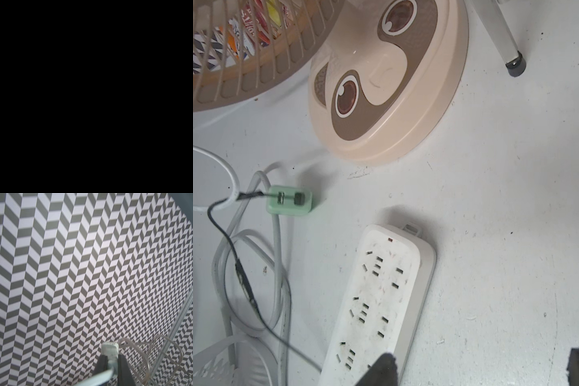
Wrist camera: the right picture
Depth reading at point <359, 261>? Use a full sentence.
Answer:
From the viewpoint of this photo, point <359, 261> is 25.8 cm away.
Depth reading at point <511, 74>? Use a full sentence.
Answer:
From the viewpoint of this photo, point <511, 74> is 21.2 cm away.
Depth reading at point <290, 234>? Use a full sentence.
Answer:
From the viewpoint of this photo, point <290, 234> is 36.9 cm away.
Depth reading at point <416, 211>? Use a full sentence.
Answer:
From the viewpoint of this photo, point <416, 211> is 25.5 cm away.
Depth reading at point <566, 12>? Use a full sentence.
Answer:
From the viewpoint of this photo, point <566, 12> is 19.1 cm away.
Depth reading at point <461, 69>? Use a full sentence.
Answer:
From the viewpoint of this photo, point <461, 69> is 24.6 cm away.
